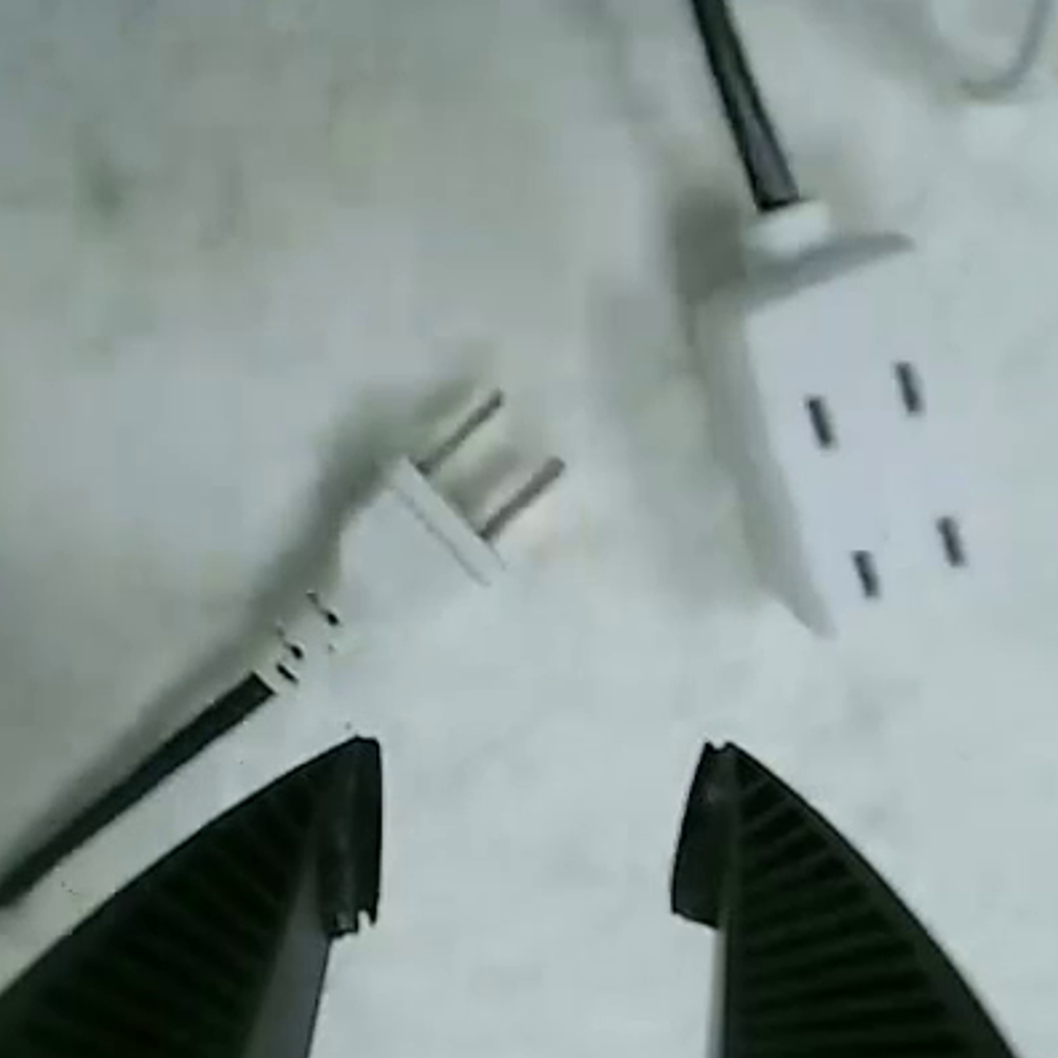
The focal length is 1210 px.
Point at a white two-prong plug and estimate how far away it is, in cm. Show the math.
Location: (418, 543)
Edges: (276, 635), (524, 463)
Size in pixels = sqrt((524 - 276)^2 + (635 - 463)^2) = 302 px
Physical size ≈ 4.7 cm
Depth = focal length * physical size / size in pixels = 1210 * 4.7 / 302 = 18.8 cm
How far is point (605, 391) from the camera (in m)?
0.178
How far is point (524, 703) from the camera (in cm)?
19.3
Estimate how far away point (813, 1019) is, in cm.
9.1
